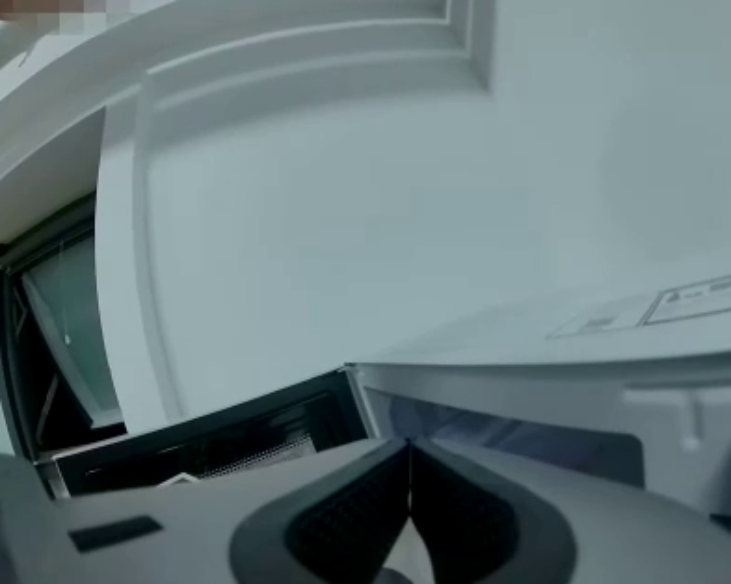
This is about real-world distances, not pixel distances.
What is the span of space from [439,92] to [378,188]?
376mm

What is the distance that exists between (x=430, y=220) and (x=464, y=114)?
0.352m

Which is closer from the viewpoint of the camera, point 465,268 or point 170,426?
point 170,426

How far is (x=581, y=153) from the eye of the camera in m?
0.451

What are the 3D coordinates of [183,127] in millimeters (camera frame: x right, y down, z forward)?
(-448, -390, 579)

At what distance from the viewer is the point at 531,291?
1.895 ft

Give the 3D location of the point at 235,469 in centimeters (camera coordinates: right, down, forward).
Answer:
(-14.9, 19.3, 27.2)

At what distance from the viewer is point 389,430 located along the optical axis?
30.3 cm

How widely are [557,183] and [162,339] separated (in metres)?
0.909

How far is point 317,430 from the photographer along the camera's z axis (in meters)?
0.304

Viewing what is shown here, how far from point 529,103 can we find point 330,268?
2.054 feet

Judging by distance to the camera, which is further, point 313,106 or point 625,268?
point 313,106

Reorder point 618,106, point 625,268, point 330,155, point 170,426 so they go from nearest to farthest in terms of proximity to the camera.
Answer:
point 170,426
point 618,106
point 625,268
point 330,155

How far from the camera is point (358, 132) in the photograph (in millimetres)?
614

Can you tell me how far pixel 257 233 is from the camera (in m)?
0.551

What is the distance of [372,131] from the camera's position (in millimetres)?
619

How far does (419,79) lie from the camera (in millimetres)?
666

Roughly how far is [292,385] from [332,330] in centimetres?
23.1

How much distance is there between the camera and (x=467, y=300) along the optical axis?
564 millimetres

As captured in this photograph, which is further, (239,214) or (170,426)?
(239,214)

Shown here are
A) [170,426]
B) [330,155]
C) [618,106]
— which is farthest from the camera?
[330,155]

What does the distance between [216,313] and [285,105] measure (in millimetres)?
504

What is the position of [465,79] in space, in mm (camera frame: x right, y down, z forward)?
(276, -638, 683)
